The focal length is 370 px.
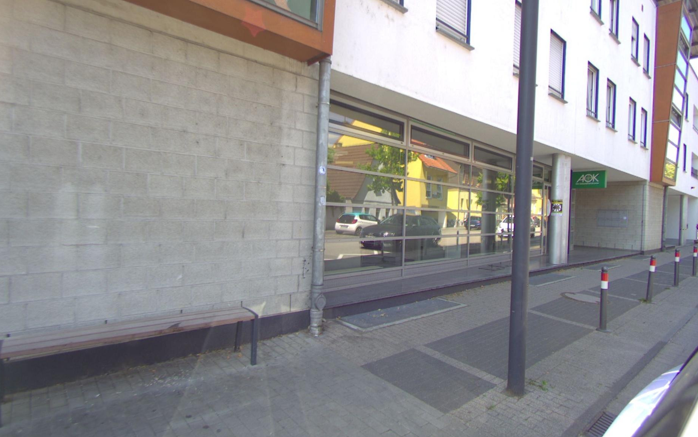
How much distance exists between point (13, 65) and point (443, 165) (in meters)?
7.93

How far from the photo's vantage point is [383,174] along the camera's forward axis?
626 centimetres

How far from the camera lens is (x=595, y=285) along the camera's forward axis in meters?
8.05

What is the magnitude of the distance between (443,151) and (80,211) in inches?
250

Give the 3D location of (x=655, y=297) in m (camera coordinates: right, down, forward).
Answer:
(5.82, 1.43, 7.22)

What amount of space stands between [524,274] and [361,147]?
15.0ft

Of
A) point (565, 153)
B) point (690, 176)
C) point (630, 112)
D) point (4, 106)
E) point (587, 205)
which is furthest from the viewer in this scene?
point (690, 176)

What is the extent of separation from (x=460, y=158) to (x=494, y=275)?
2449 mm

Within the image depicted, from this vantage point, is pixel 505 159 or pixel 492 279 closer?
pixel 492 279

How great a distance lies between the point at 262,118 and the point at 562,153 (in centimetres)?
882

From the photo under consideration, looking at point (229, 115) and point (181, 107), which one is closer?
point (181, 107)

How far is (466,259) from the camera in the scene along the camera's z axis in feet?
27.8

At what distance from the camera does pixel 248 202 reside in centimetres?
387

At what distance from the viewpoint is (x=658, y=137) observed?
15.4 metres

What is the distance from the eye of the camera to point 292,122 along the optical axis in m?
4.21

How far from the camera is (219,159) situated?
3683 millimetres

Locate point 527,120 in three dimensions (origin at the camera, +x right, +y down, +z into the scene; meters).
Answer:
(1.50, -0.80, 3.18)

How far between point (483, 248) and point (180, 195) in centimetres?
973

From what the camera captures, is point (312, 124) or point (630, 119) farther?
point (630, 119)

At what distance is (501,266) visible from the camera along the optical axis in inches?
343

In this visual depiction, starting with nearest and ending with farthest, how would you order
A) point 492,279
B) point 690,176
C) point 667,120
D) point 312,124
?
point 312,124
point 492,279
point 667,120
point 690,176

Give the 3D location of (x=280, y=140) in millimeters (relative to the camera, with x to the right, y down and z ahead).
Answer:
(-752, -826, 4096)

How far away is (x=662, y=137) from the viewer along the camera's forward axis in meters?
15.3
